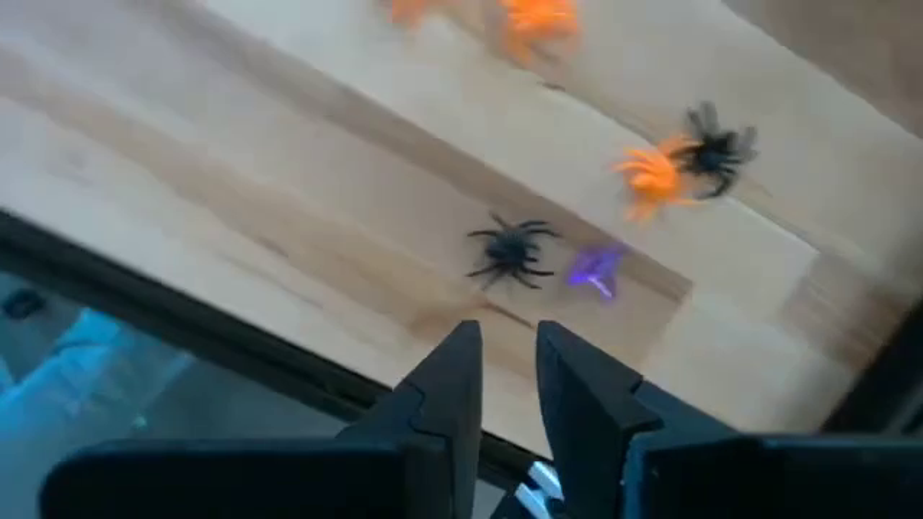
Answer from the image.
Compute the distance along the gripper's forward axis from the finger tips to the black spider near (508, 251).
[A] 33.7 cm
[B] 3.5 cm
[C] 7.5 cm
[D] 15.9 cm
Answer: [C] 7.5 cm
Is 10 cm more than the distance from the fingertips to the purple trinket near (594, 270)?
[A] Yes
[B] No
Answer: [A] Yes
